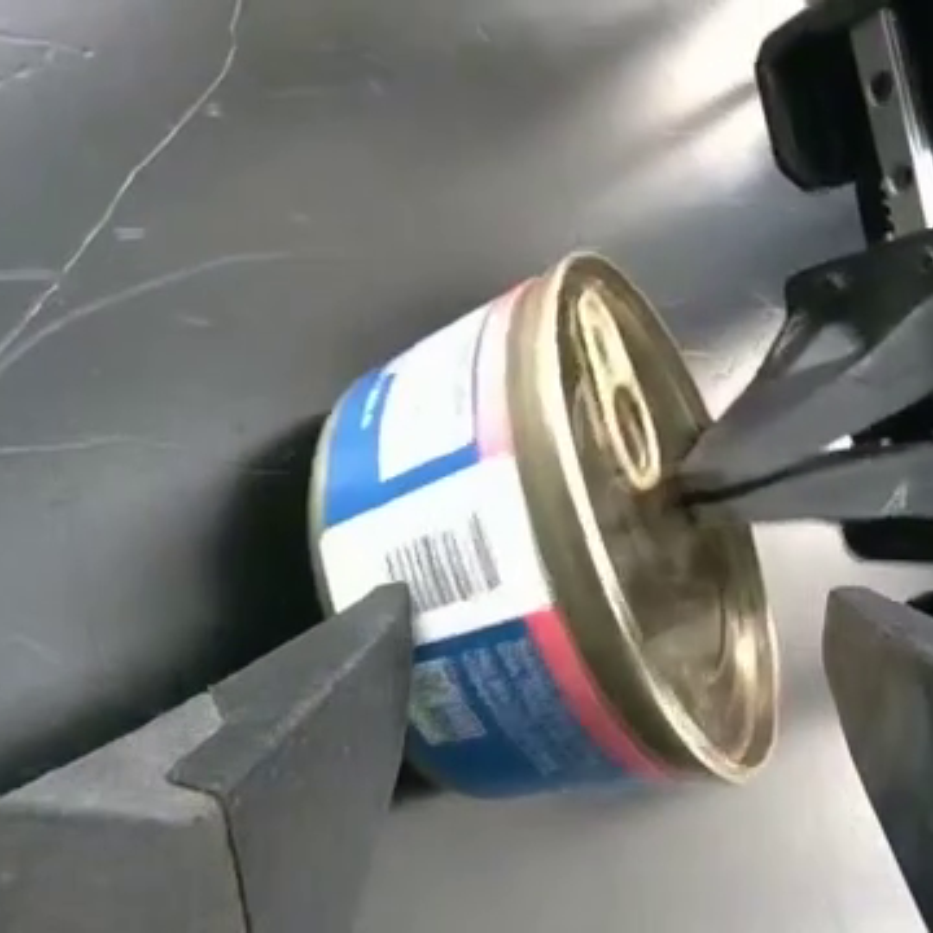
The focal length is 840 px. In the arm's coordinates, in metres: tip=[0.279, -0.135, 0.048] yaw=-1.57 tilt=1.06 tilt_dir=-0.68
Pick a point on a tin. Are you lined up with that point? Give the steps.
Tin: pixel (488, 597)
Where the gripper would land if it went straight down: (624, 620)
Offset right in the image ≈ -0.016 m
Offset up in the image ≈ 0.002 m
Image right, in the arm's axes = (cos(yaw), sin(yaw)) = (cos(-1.57), sin(-1.57)) = (0.001, -1.000)
Image up, in the arm's axes = (-sin(yaw), cos(yaw)) = (1.000, 0.001)
Move = offset right * image right + offset up * image up = -0.016 * (0.001, -1.000) + 0.002 * (1.000, 0.001) = (0.002, 0.016) m
New position = tip + move = (0.279, -0.135) + (0.002, 0.016) = (0.281, -0.119) m
Distance to move = sqrt(0.002^2 + 0.016^2) = 0.016 m
Lined up (within 0.02 m)? 0.016 < 0.02, so yes
